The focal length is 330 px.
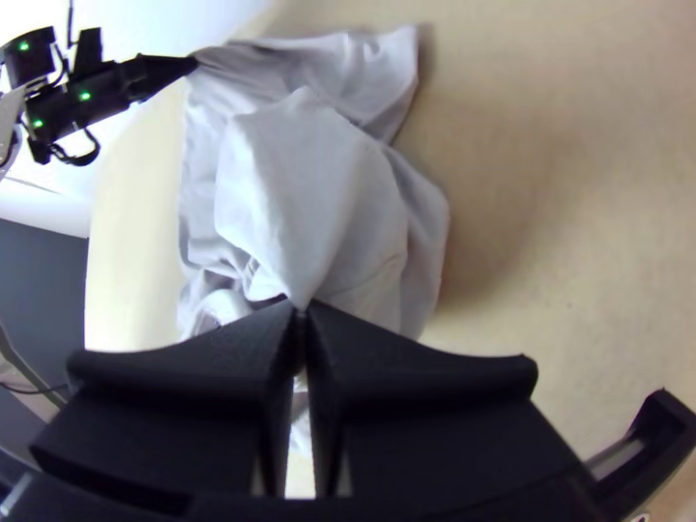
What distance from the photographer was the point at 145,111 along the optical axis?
1.902 feet

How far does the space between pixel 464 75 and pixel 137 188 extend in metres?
0.580

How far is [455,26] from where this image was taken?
0.771 feet

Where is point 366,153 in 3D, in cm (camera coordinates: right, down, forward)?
(0.9, -4.7, 14.1)

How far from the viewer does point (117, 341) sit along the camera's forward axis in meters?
0.506

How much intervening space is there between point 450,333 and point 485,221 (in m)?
0.080

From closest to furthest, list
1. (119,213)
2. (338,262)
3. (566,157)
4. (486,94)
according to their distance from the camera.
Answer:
(338,262)
(566,157)
(486,94)
(119,213)

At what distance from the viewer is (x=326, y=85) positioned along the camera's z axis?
0.891 feet

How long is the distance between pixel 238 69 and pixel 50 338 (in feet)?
5.732

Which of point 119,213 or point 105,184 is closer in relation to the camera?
point 119,213

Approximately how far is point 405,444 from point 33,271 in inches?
75.75

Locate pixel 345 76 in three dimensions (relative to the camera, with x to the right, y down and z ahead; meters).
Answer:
(0.002, -0.161, 0.262)

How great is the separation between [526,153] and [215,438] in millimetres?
241

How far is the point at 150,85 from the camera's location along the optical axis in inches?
9.81

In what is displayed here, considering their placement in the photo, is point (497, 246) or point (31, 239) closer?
point (497, 246)

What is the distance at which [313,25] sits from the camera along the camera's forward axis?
1.085 feet

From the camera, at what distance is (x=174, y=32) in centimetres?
40.6

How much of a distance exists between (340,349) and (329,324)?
19 millimetres

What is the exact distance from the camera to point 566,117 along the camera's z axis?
0.186 meters

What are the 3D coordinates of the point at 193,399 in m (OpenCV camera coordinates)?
(-0.019, 0.018, 0.037)

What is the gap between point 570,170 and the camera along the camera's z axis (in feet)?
0.608

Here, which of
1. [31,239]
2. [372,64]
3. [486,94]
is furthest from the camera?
[31,239]
